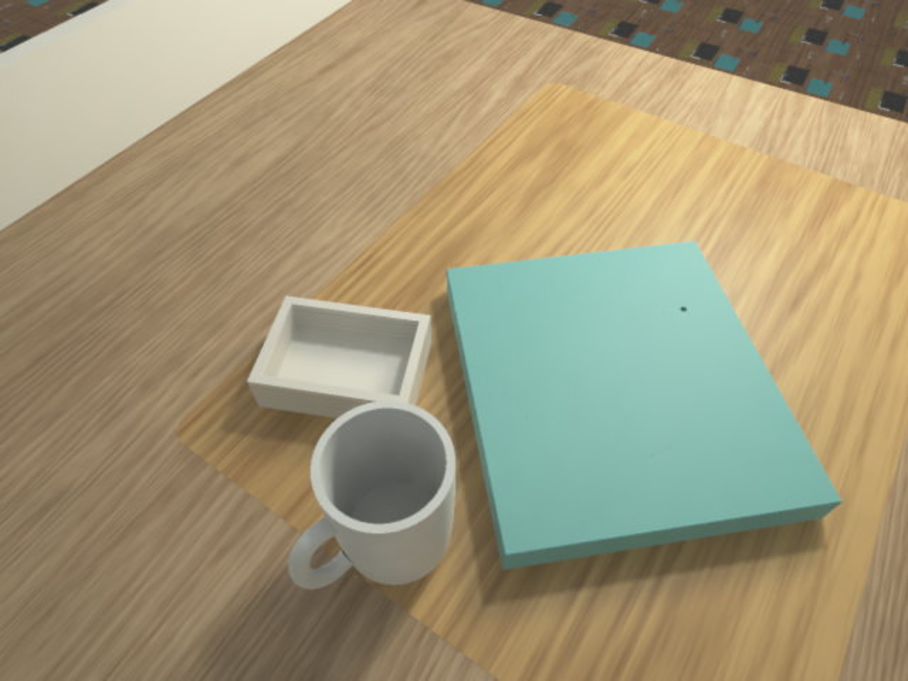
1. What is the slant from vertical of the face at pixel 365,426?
About 0°.
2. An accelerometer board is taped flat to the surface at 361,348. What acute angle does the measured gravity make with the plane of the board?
About 90°.
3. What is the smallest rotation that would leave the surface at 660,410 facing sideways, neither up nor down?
About 90°.
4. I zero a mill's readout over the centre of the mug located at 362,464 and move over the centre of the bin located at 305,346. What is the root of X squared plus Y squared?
About 0.121 m.
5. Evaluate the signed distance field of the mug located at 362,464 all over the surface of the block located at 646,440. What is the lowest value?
About 0.024 m.
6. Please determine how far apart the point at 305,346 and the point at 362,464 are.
About 0.126 m.
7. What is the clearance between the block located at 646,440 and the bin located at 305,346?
About 0.018 m.
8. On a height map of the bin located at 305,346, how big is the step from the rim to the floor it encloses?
About 0.024 m.
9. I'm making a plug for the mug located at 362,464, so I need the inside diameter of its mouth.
About 0.062 m.
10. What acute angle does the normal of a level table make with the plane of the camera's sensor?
About 53°.
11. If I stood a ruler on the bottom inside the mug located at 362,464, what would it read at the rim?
About 0.085 m.
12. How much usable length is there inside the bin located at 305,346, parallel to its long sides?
About 0.093 m.
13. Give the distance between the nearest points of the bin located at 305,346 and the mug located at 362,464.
About 0.034 m.
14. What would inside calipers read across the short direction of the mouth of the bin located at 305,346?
About 0.062 m.
